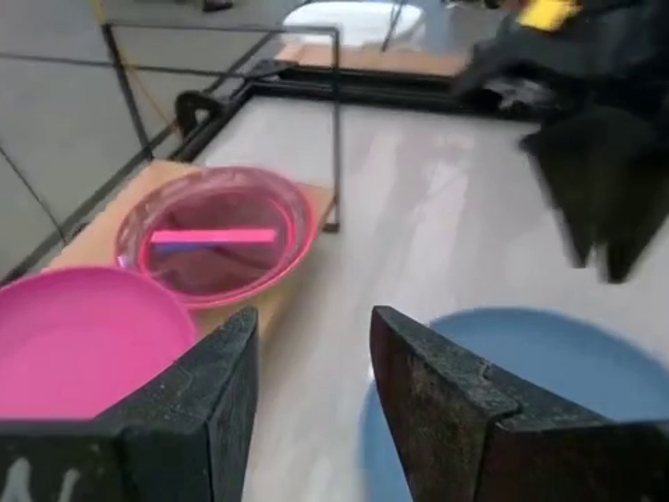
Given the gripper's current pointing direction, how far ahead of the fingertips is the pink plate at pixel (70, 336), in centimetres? 15.4 cm
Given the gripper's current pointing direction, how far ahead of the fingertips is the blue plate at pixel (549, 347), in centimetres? 16.2 cm
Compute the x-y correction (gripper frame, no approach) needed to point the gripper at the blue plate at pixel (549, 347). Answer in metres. right 0.170 m; down 0.104 m
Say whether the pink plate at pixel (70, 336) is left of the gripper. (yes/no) yes
